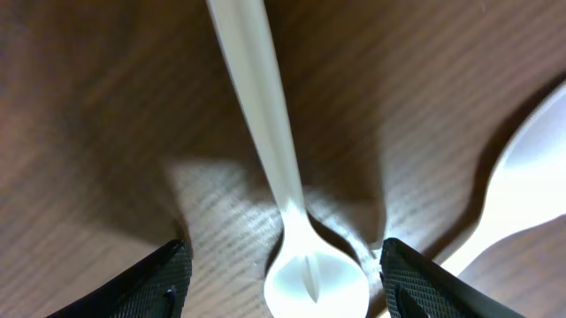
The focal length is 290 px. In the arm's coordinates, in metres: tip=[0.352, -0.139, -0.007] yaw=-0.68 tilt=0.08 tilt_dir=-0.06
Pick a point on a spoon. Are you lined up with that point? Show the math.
Spoon: pixel (317, 286)
Spot straight below the gripper: (279, 256)
Gap right in the picture ≈ 0.014 m
Gap up in the picture ≈ -0.014 m
Picture right, in the arm's axes = (cos(yaw), sin(yaw)) = (cos(-0.68), sin(-0.68)) = (0.778, -0.629)
Picture up, in the arm's axes = (-sin(yaw), cos(yaw)) = (0.629, 0.778)
Move = gap right × picture right + gap up × picture up = 0.014 × (0.778, -0.629) + (-0.014) × (0.629, 0.778) = (0.002, -0.020) m
New position = tip + move = (0.352, -0.139) + (0.002, -0.020) = (0.354, -0.159) m
Length of the move = √(0.002² + (-0.020)²) = 0.02010 m
Lined up (within 0.02 m)? 0.02010 ≥ 0.02, so no
